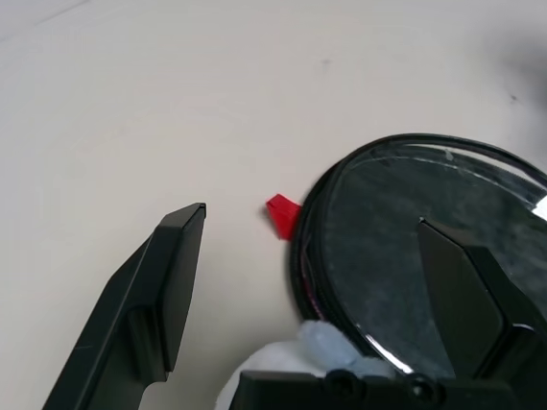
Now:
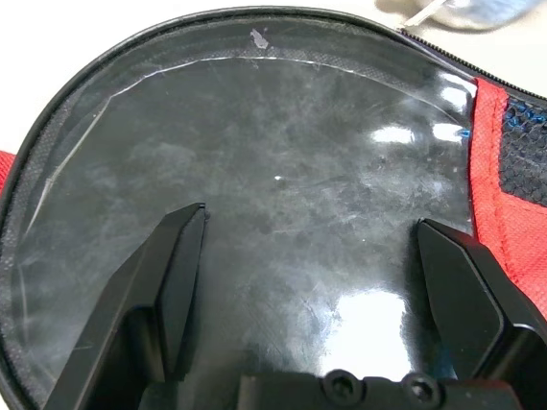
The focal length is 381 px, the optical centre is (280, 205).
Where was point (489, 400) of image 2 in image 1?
on the gripper
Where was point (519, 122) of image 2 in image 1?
out of view
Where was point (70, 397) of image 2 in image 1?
on the gripper
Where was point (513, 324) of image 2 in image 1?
on the gripper
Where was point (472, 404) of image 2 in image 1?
on the gripper
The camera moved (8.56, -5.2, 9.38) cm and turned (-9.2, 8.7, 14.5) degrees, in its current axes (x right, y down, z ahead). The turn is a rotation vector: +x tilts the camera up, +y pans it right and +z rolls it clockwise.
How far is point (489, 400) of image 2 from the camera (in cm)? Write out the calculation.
In image 1: it moves with the camera, so can't triangulate
Depth ≈ 6.0 cm
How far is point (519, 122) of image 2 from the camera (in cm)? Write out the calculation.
In image 1: out of view, so can't triangulate
Depth ≈ 14.4 cm
